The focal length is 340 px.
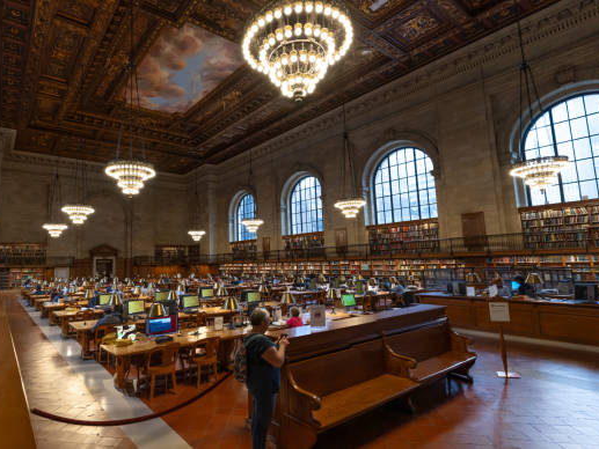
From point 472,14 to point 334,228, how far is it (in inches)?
386

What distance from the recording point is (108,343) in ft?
14.5

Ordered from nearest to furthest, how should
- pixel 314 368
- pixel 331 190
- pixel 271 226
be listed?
pixel 314 368 < pixel 331 190 < pixel 271 226

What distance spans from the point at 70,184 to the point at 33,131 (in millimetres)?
5326

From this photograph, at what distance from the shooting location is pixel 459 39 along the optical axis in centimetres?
1186

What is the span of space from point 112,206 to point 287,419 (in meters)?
24.9

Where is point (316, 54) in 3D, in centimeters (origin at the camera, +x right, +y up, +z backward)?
(31, 308, -619)

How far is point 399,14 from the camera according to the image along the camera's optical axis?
1028cm

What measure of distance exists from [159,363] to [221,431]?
98.7 inches

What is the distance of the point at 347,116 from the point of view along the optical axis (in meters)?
16.9

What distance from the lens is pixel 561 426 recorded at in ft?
11.1

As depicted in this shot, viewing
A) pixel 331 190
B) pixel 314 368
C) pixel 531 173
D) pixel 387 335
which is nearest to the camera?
pixel 314 368

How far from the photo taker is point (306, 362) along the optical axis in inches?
123

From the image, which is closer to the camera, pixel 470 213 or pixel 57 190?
pixel 470 213

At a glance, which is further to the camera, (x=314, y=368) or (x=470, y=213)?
(x=470, y=213)

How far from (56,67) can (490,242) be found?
16583 millimetres

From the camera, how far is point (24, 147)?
19598 mm

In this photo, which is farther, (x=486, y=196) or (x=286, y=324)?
(x=486, y=196)

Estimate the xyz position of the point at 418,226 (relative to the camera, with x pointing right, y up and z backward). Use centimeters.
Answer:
(492, -7, -1436)

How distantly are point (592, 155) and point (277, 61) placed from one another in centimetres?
1048

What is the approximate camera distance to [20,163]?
20.4 m

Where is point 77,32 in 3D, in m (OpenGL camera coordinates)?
(-6.94, 5.98, -10.26)

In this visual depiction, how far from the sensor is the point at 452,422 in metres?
3.46
